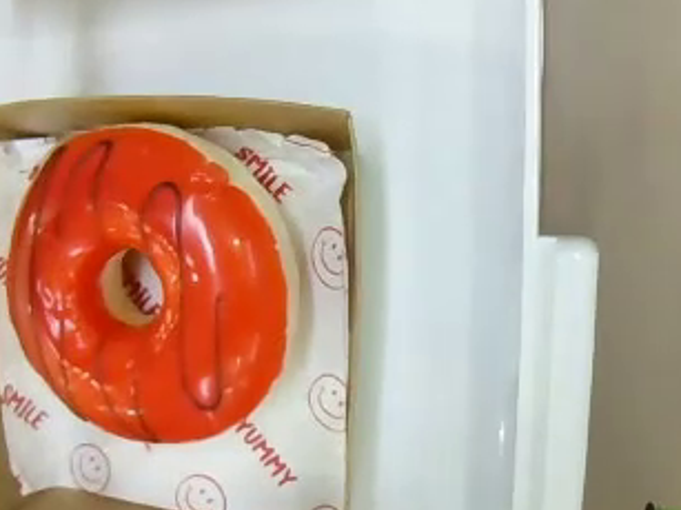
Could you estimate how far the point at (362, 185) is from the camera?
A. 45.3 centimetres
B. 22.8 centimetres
B.
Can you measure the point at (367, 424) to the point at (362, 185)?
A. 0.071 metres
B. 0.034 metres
A.
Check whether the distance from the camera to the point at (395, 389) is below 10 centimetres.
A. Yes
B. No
B.
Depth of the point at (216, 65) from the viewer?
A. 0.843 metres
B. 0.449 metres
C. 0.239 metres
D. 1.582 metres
C.
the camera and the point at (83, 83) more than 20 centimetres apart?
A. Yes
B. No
A.
